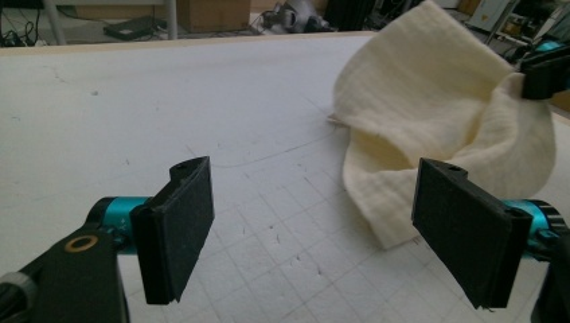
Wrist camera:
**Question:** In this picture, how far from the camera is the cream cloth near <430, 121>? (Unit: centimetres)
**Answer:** ~22.9cm

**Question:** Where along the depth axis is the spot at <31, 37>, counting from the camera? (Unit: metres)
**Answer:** ~1.657m

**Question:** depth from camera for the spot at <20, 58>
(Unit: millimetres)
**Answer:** ~280mm

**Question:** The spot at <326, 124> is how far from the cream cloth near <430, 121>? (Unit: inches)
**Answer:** ~3.8in

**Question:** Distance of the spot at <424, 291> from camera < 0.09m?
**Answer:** No

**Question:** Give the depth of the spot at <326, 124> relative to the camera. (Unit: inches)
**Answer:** ~11.4in

